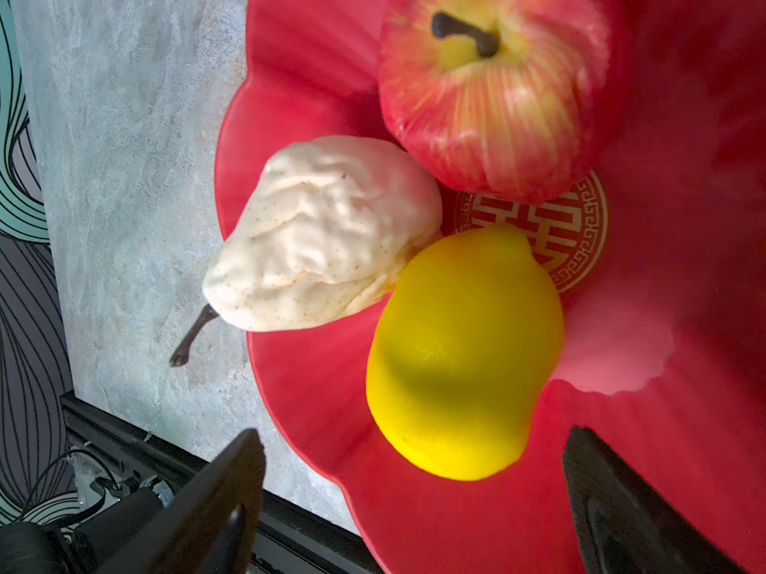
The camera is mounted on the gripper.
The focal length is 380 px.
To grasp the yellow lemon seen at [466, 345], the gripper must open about 5.1 centimeters.
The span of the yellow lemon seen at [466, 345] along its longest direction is 7.5 centimeters.
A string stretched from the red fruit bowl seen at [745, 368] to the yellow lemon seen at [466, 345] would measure 8.2 centimeters.
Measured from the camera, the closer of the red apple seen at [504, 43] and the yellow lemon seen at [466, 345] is the red apple.
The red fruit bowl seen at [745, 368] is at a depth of 10.9 centimeters.
